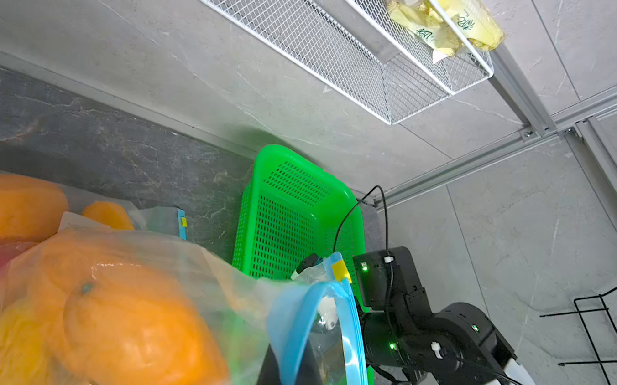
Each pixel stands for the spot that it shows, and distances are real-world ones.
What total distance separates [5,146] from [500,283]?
2.960 ft

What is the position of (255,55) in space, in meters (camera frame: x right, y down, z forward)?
(-0.081, -0.193, 0.448)

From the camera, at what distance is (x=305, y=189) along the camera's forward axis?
0.629 meters

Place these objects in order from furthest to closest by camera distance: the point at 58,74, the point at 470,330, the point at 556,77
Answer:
1. the point at 556,77
2. the point at 58,74
3. the point at 470,330

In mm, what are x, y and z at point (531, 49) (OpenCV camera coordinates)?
(352, -213, 502)

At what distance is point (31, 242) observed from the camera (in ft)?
0.921

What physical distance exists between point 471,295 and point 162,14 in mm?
808

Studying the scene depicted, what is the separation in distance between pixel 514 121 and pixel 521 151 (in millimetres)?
85

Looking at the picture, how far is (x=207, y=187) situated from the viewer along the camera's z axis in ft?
1.710

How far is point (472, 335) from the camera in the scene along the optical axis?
0.306 m

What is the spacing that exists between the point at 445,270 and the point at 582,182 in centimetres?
32.6

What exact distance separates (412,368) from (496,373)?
0.085 metres

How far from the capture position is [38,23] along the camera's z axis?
362 mm

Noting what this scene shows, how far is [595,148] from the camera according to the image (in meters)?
0.619

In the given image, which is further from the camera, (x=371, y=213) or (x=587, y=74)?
(x=371, y=213)

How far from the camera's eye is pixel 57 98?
0.400 metres

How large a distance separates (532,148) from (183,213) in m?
0.747

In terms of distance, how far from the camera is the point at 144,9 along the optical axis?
0.367m

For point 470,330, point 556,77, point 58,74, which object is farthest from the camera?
point 556,77

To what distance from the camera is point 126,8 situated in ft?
1.194

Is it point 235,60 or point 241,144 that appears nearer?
point 235,60

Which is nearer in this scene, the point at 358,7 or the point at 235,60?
the point at 358,7

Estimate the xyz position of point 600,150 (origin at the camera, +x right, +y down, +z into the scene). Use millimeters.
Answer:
(551, -76, 614)
